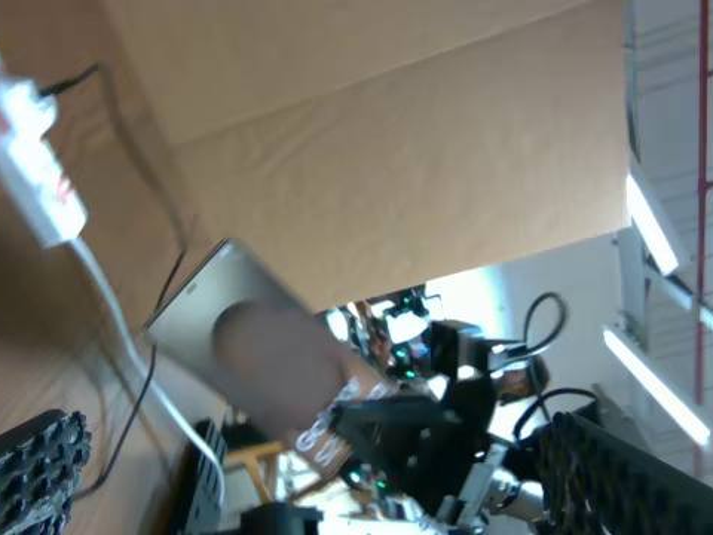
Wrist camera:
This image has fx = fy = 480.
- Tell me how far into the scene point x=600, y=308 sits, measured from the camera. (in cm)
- Roughly 395.4 cm.
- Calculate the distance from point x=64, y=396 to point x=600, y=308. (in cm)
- About 415.2 cm apart.
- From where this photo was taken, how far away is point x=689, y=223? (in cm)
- It's 315.9 cm away.
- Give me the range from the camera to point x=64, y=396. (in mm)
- Looks like 427 mm.
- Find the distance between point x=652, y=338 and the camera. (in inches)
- Close to 142.8 in.
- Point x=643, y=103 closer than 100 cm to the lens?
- No.
